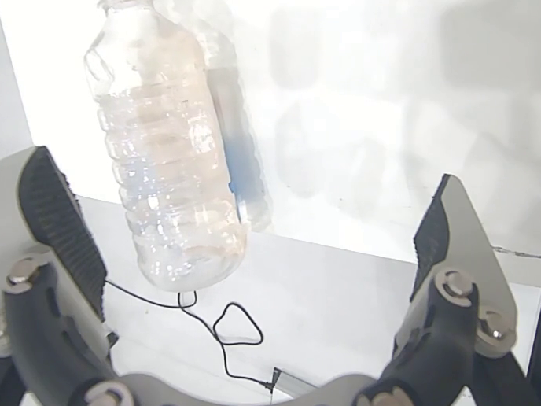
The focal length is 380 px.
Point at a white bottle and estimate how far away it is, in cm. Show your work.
Pixel: (142, 65)
Endpoints: (105, 133), (213, 107)
Size in the image = sqrt((213 - 105)^2 + (133 - 107)^2) = 111 px
Physical size: about 5.9 cm
Depth = focal length * physical size / size in the image = 380 * 5.9 / 111 = 20.2 cm
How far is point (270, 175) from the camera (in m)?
0.23
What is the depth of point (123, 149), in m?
0.20
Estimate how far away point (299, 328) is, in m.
1.10
